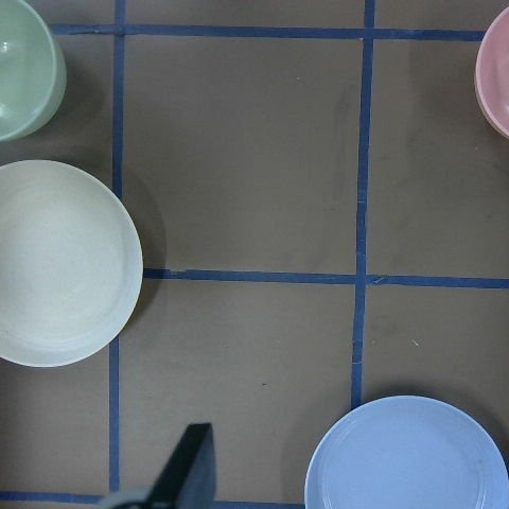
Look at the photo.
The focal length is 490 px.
1. Where's the blue plate located at (x=406, y=453) relative to the claw, left or right?
Right!
2. How much farther forward along the approach axis is the blue plate located at (x=406, y=453) than the fingertips, in m?
Looks like 0.323m.
3. In the gripper frame, how far must I translate up or down so I'm aligned with the blue plate located at (x=406, y=453), in m?
0.181m down.
